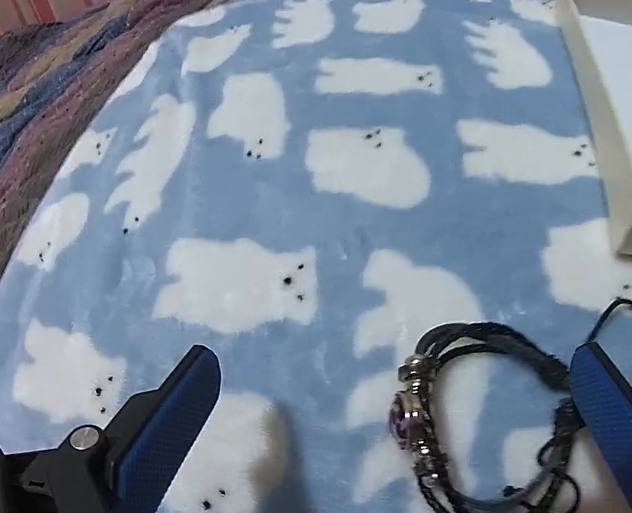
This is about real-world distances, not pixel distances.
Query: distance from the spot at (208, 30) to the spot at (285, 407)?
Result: ~30.9 centimeters.
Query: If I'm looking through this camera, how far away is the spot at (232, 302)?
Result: ~16.9 centimeters.
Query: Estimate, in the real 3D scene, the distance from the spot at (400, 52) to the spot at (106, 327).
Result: ~22.8 centimeters.
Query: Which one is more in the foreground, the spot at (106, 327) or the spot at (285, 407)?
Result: The spot at (285, 407).
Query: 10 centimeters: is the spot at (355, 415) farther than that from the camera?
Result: Yes.
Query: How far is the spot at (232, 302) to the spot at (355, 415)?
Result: ~6.6 centimeters.
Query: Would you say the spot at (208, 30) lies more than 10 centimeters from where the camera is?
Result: Yes.
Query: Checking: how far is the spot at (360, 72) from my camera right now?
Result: ~23.8 centimeters.
